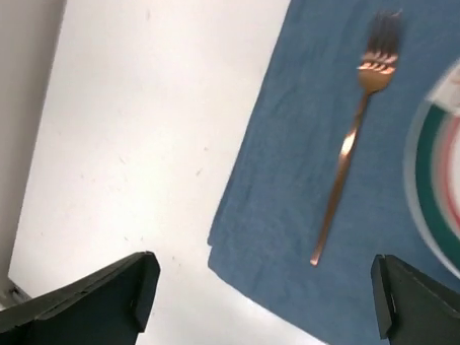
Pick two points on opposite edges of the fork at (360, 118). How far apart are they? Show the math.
Physical size ≈ 21.2 cm
Edges: (313, 265), (394, 13)
Size in the image = √((394 − 313)² + (265 − 13)²) = 265 px
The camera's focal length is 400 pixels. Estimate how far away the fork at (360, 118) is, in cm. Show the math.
Distance from the camera = focal length × physical size / size in the image = 400 × 21.2 / 265 = 32.0 cm
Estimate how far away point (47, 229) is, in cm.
54.1
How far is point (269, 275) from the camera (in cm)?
36.5
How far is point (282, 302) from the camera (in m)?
0.361
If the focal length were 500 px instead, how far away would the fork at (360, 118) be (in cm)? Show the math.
Distance from the camera = focal length × physical size / size in the image = 500 × 21.2 / 265 = 40.0 cm
